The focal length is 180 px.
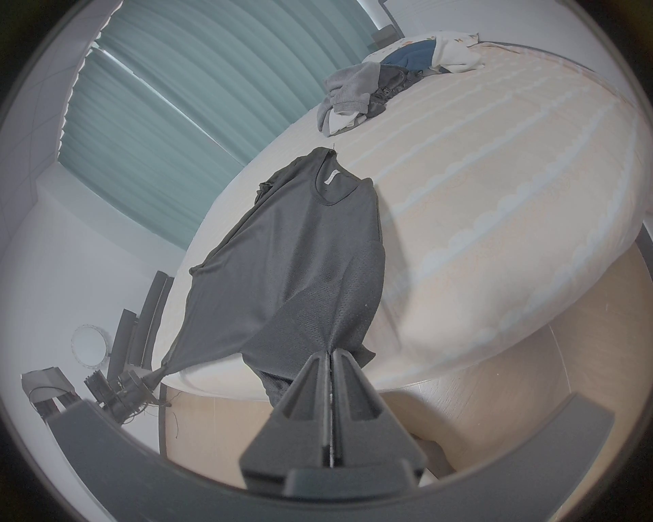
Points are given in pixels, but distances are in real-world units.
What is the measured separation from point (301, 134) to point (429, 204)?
2.367 feet

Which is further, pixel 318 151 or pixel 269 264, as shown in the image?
pixel 318 151

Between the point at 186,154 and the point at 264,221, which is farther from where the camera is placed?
the point at 186,154

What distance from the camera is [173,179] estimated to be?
142.3 cm

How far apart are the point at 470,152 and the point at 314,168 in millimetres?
278

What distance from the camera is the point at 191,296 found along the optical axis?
46.5cm

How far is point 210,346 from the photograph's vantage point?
0.865 ft

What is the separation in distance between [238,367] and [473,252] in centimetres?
30.9

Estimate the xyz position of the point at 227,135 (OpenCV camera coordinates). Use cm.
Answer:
(-89.9, -114.7, 125.9)

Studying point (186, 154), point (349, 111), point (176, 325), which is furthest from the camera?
point (186, 154)

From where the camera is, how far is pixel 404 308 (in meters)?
0.13

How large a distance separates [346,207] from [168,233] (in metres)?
2.80

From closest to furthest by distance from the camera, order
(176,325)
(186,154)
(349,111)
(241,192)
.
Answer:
(349,111) < (176,325) < (241,192) < (186,154)

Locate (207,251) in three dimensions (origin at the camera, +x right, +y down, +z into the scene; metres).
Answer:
(-0.449, -0.037, 0.593)

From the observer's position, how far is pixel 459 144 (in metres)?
0.16

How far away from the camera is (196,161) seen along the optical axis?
1372mm

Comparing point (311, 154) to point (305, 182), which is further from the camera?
point (311, 154)

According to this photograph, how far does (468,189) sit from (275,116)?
170.8 cm

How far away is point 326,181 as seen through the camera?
291 mm

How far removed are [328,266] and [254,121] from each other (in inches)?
67.76

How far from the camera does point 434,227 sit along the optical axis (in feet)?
0.47

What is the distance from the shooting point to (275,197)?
36.8 cm

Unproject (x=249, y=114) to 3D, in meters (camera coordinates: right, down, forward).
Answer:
(-0.656, -1.260, 1.168)
